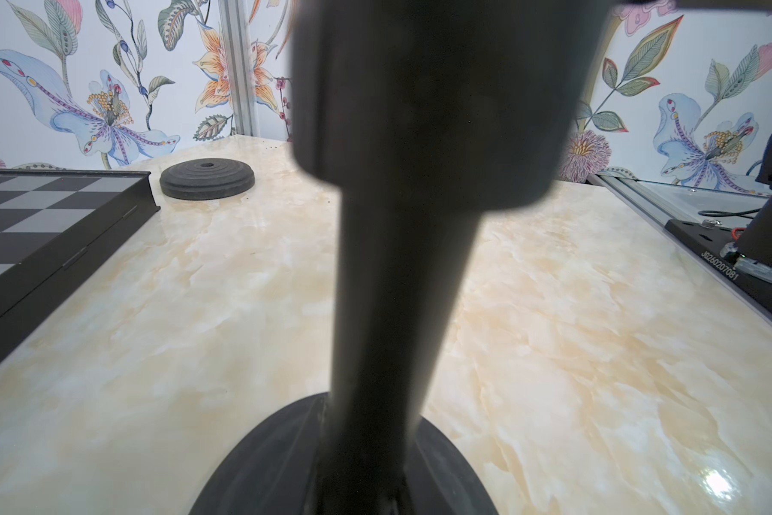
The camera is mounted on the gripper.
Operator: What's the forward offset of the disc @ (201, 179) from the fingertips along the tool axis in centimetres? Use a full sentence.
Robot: In the gripper's forward direction, the gap from the tips to the disc @ (201, 179) measures 28.3 centimetres.
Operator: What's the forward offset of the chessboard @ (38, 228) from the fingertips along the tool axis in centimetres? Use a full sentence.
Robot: In the gripper's forward direction, the gap from the tips to the chessboard @ (38, 228) measures 11.9 centimetres.
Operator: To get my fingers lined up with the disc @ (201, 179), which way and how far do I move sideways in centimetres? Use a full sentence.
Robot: The lateral offset of the disc @ (201, 179) from the gripper fingertips is 18.5 centimetres to the left.
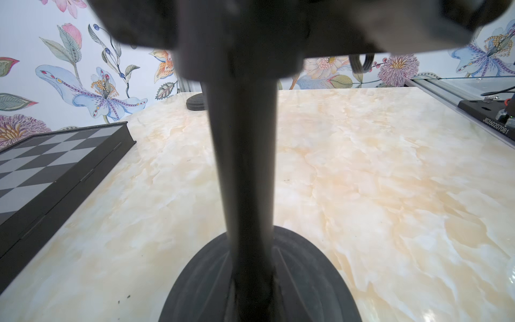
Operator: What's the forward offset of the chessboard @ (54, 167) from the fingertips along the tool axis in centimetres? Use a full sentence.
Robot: In the gripper's forward direction, the gap from the tips to the chessboard @ (54, 167) measures 12.0 centimetres.
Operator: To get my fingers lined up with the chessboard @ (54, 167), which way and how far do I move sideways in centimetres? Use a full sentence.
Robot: The lateral offset of the chessboard @ (54, 167) from the gripper fingertips is 23.3 centimetres to the left.
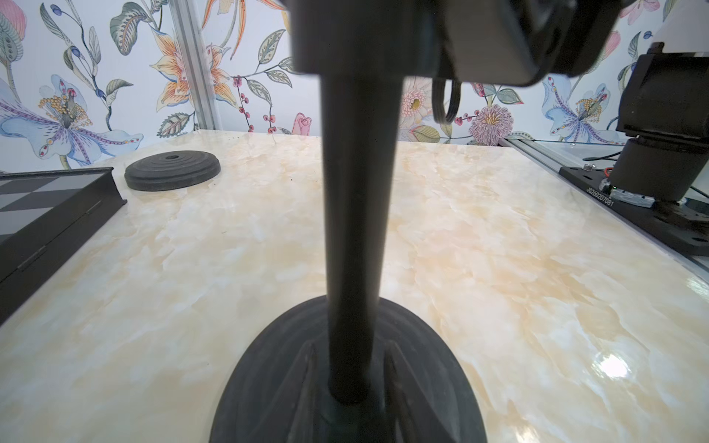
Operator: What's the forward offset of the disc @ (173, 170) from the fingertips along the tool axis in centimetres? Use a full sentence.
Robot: In the gripper's forward direction, the gap from the tips to the disc @ (173, 170) measures 24.7 centimetres.
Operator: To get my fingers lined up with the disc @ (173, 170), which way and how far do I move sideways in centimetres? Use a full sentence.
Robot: The lateral offset of the disc @ (173, 170) from the gripper fingertips is 22.6 centimetres to the left.
